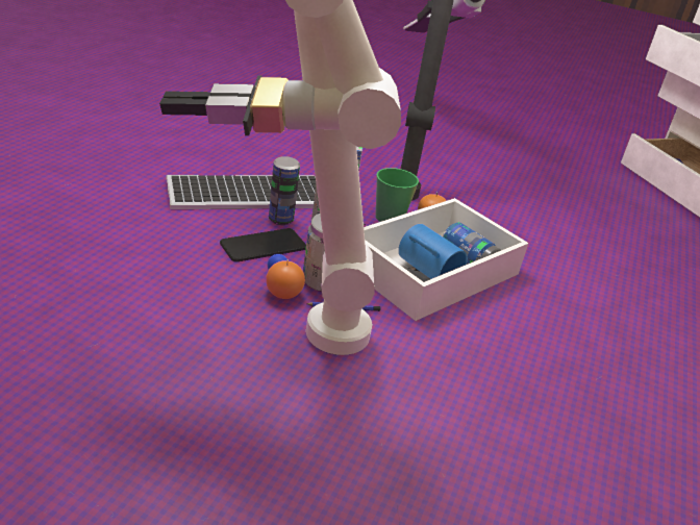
Tell which is farther away: the keyboard seen at (231, 192) or the mug seen at (430, 252).
A. the mug B. the keyboard
Answer:
B. the keyboard
Can you tell how far point (426, 300) is from the camera?
A. 0.38 meters B. 0.69 meters C. 2.29 meters D. 1.26 meters
Answer:
D. 1.26 meters
Between point (663, 31) and the cup seen at (394, 196), which is nearer the lens?
A. the cup seen at (394, 196) B. point (663, 31)
Answer:
A. the cup seen at (394, 196)
So how far away from us is the phone seen at (263, 245) in this picture?
A. 1.39 meters B. 0.72 meters
Answer:
A. 1.39 meters
